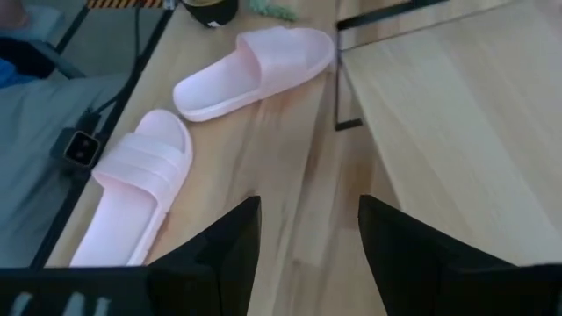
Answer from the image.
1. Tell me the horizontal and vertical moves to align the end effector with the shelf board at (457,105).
right 5.1 inches / up 0.6 inches
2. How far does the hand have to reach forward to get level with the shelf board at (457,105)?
~5.4 inches
